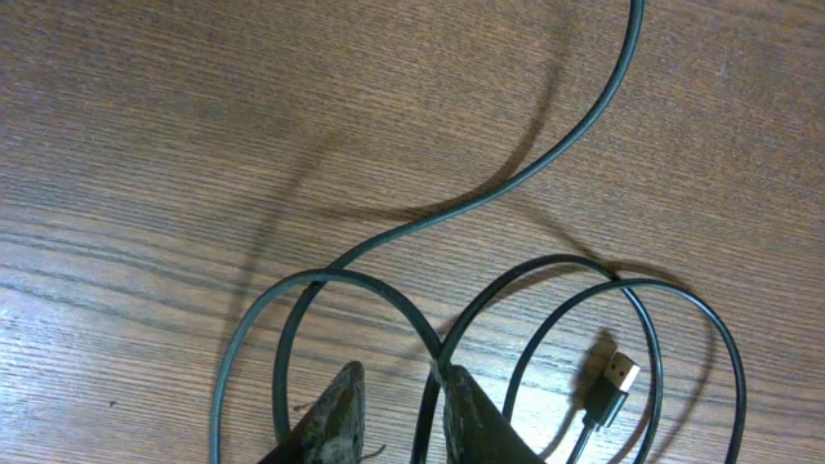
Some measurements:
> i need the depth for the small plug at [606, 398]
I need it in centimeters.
Looking through the camera, the small plug at [606, 398] is about 17.7 centimeters away.
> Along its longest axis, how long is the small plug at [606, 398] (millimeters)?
Lengthwise, the small plug at [606, 398] comes in at around 34 millimeters.
